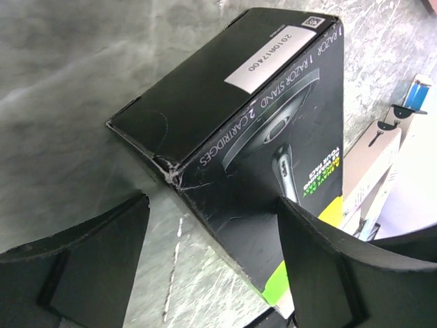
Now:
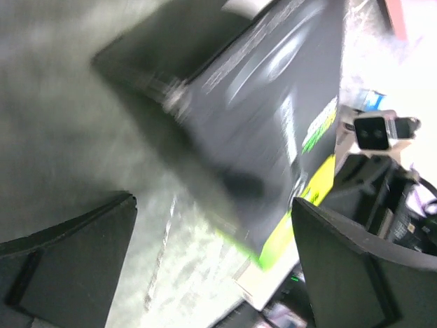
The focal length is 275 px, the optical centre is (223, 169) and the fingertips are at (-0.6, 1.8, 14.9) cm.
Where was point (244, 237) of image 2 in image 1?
[246, 274]
